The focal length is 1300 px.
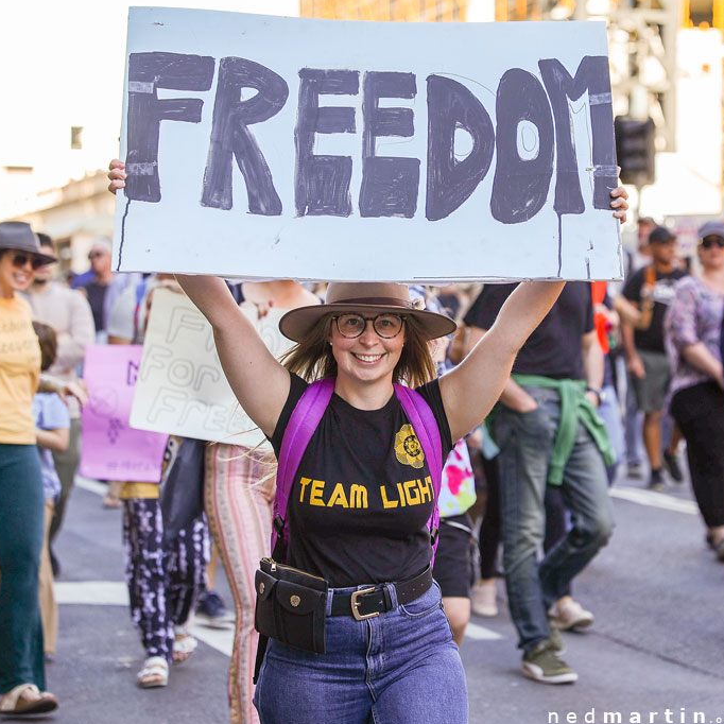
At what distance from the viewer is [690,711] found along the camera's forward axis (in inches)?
208

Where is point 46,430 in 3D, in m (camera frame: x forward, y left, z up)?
(6.23, 1.51, -0.33)

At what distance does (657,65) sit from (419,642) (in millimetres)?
25141

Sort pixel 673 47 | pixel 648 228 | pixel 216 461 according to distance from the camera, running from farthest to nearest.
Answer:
pixel 673 47 → pixel 648 228 → pixel 216 461

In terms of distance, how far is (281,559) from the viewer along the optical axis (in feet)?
10.4

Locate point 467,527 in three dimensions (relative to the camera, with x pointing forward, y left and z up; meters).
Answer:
(4.94, -0.40, -0.63)

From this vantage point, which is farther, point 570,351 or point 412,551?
point 570,351

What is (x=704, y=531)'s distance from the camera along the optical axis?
918 cm

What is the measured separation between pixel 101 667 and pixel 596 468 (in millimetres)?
2472

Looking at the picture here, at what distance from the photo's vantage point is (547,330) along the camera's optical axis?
6.01 m

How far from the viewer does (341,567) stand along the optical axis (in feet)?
9.96

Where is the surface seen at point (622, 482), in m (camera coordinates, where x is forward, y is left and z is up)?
(11.52, -2.31, -1.07)

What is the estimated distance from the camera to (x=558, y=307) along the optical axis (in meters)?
6.03

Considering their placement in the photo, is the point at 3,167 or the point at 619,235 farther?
the point at 3,167

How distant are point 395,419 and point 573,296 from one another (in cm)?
309

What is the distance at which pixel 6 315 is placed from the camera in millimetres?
5320

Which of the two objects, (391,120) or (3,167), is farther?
(3,167)

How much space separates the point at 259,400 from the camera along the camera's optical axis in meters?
3.15

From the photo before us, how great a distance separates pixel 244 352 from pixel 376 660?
797 millimetres

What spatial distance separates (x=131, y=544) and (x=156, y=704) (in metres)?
0.83

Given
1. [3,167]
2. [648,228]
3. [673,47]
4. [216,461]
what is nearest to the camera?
[216,461]

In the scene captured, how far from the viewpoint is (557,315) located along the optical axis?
607 centimetres

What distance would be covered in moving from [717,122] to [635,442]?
2167 cm
